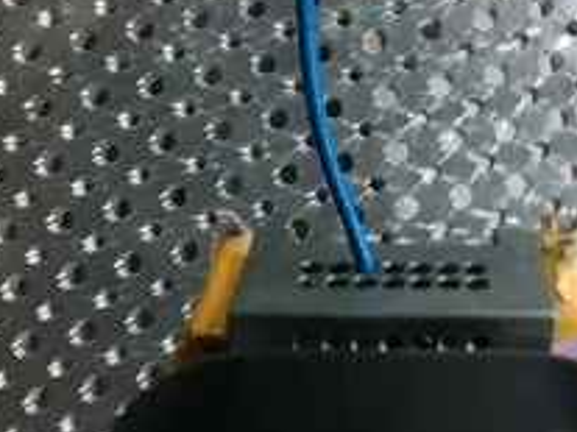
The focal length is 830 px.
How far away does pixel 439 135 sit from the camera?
0.291 metres

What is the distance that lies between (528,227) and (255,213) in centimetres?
9.7

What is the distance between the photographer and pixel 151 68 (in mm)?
302

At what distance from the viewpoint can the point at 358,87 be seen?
0.964 ft

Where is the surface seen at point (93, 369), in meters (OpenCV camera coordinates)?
(-0.068, 0.054, 0.304)

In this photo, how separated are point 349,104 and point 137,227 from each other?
8.6cm

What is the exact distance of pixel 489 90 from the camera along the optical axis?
11.38 inches

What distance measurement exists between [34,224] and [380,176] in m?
0.122

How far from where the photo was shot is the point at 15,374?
1.007ft

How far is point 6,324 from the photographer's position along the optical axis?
307 mm

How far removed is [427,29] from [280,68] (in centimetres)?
5.4

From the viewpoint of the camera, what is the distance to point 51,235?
306 millimetres

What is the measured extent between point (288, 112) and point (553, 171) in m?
0.096

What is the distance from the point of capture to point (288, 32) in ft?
0.986

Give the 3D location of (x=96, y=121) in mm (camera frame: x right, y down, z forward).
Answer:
(-67, -33, 304)

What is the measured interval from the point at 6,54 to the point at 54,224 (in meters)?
0.062

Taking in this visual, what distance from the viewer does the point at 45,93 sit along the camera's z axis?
1.003 ft

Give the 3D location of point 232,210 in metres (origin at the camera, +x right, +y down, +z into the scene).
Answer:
(-0.019, -0.002, 0.299)
